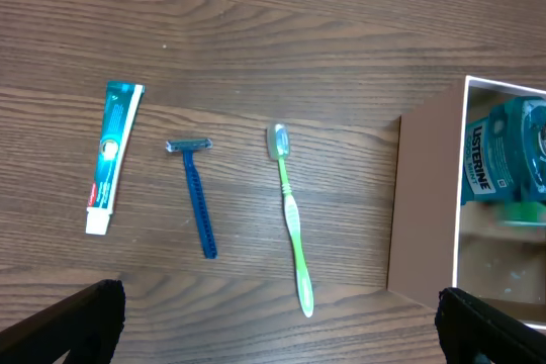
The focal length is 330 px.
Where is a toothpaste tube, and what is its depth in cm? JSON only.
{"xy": [123, 92], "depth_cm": 30.9}
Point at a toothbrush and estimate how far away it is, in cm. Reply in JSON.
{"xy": [276, 130], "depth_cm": 31.3}
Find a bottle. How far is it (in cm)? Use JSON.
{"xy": [526, 142], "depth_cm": 22.8}
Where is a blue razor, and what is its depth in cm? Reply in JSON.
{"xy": [187, 147], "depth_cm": 30.4}
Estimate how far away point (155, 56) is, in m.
0.325
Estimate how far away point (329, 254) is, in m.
0.327
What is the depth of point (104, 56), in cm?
31.8
